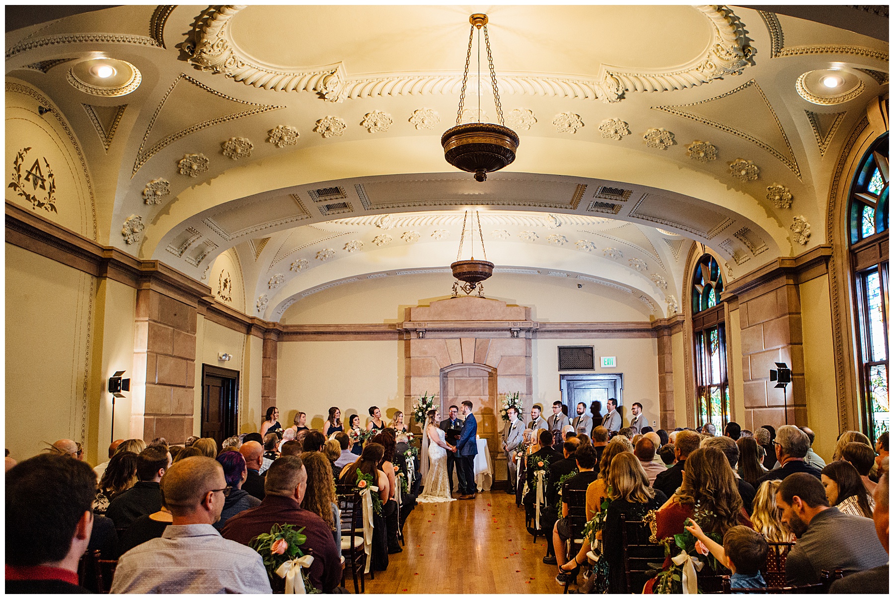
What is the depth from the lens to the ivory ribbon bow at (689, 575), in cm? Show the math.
Opposite edges: (683, 551), (697, 593)
Physical size across the view ≈ 18.6 cm
Size in the image = sqrt((697 - 683)^2 + (593 - 551)^2) = 44 px
Focal length ≈ 680 px
Distance = focal length * physical size / size in the image = 680 * 18.6 / 44 = 287.5 cm
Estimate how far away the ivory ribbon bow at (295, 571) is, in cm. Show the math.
Opposite edges: (312, 556), (284, 593)
Physical size across the view ≈ 19.0 cm
Size in the image = sqrt((312 - 284)^2 + (593 - 556)^2) = 46 px
Distance = focal length * physical size / size in the image = 680 * 19.0 / 46 = 280.9 cm
